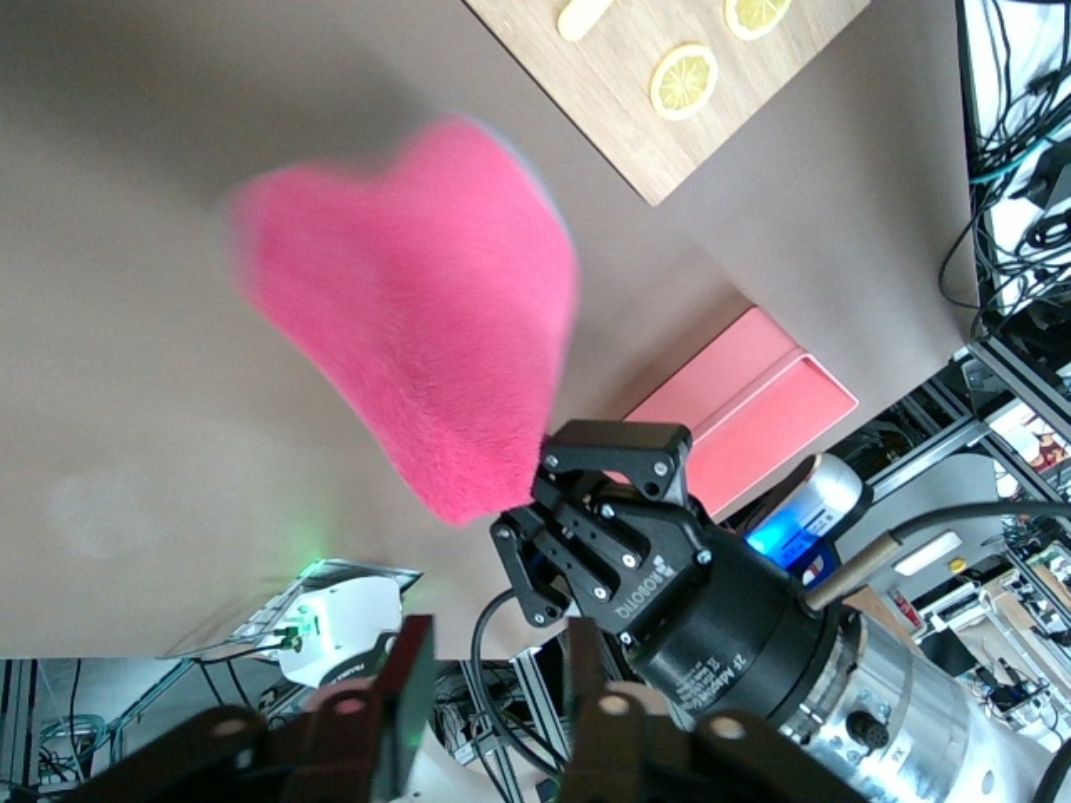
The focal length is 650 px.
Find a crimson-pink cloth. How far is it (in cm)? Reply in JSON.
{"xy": [422, 276], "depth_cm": 28.4}
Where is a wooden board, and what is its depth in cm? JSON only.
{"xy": [596, 76], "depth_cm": 49.7}
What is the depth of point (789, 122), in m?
0.625
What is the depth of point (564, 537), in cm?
30.9
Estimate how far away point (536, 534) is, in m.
0.316
